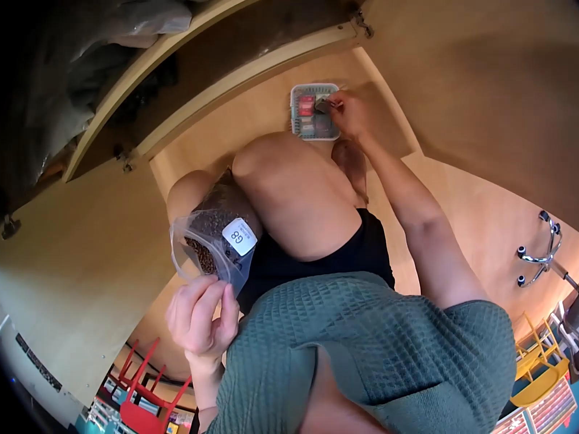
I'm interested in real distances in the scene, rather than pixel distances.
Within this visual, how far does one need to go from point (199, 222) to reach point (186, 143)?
570 millimetres

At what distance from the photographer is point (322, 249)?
13.63 inches

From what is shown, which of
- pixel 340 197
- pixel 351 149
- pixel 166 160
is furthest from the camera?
pixel 166 160

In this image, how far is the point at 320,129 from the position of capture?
58.7cm

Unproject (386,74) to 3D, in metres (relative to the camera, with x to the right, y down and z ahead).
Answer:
(0.234, -0.364, 0.439)

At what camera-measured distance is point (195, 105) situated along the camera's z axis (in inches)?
21.36

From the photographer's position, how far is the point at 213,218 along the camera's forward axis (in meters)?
0.24

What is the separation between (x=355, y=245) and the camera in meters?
0.37

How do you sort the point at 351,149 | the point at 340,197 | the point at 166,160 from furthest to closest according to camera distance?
the point at 166,160
the point at 351,149
the point at 340,197

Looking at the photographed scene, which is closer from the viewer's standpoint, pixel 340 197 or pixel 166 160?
pixel 340 197

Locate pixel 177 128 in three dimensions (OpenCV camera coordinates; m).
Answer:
(-0.345, -0.261, 0.573)

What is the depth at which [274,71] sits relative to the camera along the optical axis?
1.841 feet

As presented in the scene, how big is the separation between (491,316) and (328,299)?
187 mm

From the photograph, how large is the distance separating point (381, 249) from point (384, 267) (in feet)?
0.14

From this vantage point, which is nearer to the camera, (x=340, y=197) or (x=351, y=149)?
(x=340, y=197)

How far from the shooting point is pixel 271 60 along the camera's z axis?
47.7 cm

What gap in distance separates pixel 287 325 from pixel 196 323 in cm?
10.8

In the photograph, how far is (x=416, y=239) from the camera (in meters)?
0.31

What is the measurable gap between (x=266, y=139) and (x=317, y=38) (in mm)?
402

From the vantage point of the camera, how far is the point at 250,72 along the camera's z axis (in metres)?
0.50

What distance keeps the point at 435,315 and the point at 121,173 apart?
76.1 cm

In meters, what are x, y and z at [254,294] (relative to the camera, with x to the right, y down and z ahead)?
(-0.072, 0.151, 0.415)
